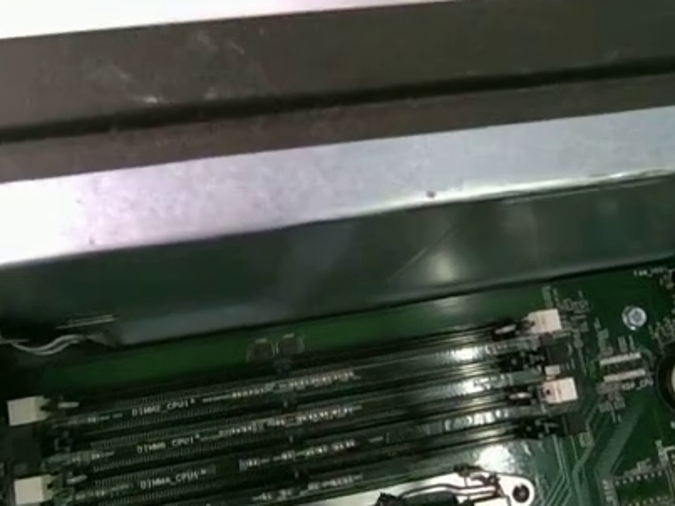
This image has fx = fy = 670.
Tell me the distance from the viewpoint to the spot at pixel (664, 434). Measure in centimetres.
21.5 centimetres
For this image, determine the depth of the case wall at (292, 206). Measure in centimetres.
5.5 centimetres
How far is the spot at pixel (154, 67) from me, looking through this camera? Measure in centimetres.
5.4 centimetres
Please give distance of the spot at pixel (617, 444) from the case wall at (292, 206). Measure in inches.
7.6 inches
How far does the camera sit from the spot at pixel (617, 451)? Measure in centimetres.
21.1 centimetres
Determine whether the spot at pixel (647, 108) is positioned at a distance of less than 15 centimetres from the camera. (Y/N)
Y
